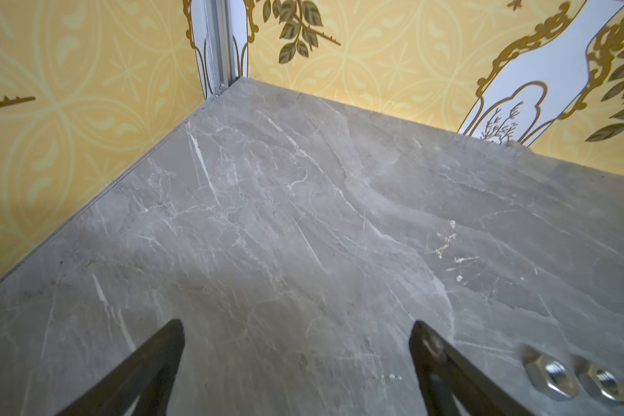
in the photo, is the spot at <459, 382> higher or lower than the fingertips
Lower.

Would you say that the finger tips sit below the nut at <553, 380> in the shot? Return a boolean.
False.

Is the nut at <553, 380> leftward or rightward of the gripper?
Right.

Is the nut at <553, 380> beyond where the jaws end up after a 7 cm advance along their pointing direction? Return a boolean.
False

